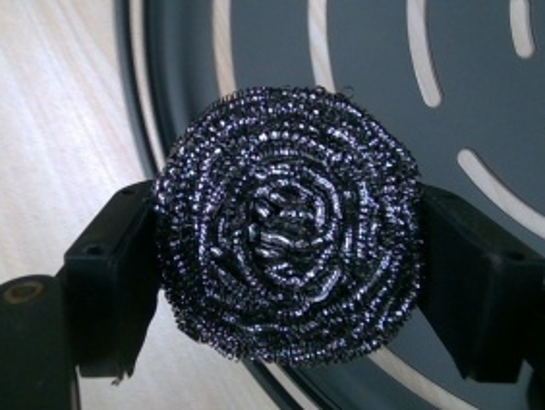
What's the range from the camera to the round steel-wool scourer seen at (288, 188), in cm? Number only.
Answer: 7.7
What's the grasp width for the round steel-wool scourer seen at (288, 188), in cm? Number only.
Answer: 5.0
